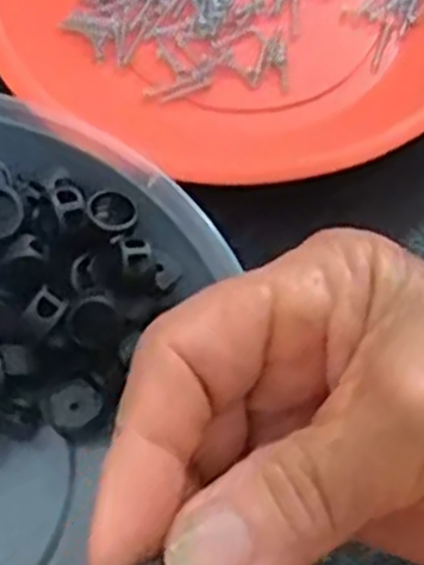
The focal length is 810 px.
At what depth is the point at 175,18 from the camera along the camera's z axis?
1.043ft

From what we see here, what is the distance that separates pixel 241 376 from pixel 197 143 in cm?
14.2

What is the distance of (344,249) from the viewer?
0.556 feet

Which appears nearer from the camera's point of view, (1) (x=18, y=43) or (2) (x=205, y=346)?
(2) (x=205, y=346)

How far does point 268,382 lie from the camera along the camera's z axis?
172 millimetres

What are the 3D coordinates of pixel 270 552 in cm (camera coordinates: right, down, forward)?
(1.1, 5.2, 15.4)

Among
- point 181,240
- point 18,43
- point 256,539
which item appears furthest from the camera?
point 18,43

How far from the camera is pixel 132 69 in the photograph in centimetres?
31.2

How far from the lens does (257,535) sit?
154mm

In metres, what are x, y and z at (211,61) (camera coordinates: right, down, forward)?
(0.000, -0.082, 0.311)

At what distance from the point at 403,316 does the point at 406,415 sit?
0.080 feet

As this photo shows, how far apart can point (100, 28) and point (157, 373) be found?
0.647 ft

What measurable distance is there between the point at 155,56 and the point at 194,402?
0.613ft

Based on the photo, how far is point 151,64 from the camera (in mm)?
312

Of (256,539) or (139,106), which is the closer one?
(256,539)

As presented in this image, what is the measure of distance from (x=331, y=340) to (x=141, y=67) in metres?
0.18

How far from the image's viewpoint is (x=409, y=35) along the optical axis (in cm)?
31.2

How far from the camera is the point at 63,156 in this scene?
0.869 feet

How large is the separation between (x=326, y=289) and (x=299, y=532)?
0.05 metres

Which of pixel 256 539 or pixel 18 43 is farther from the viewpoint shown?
pixel 18 43

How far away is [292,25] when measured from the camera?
0.32m

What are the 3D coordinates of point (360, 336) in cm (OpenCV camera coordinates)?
(3.0, 1.1, 16.1)

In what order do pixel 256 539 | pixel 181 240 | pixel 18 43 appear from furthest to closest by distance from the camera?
1. pixel 18 43
2. pixel 181 240
3. pixel 256 539
